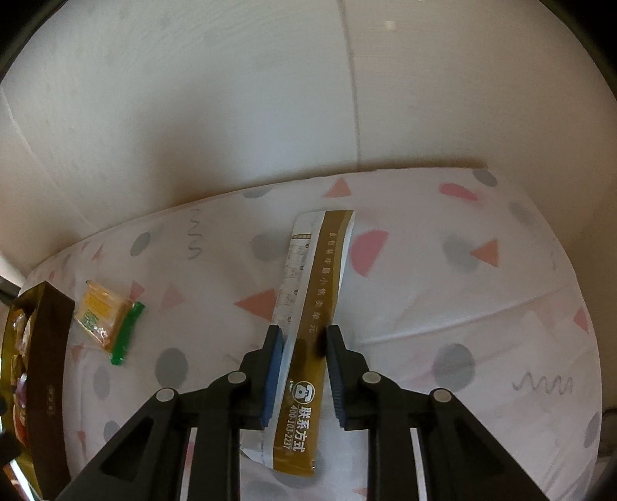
distance from camera to the point at x=126, y=195 = 0.255 metres.
the point at x=116, y=268 distance from lens = 0.188 metres.
less depth (the point at x=448, y=94 vs the point at x=174, y=163) = The point at x=448, y=94.
the point at x=351, y=422 range from camera = 0.065 metres.
the point at x=354, y=88 distance from lens = 0.183 metres.
true distance the point at x=351, y=422 to the point at x=354, y=88 = 0.262 metres.
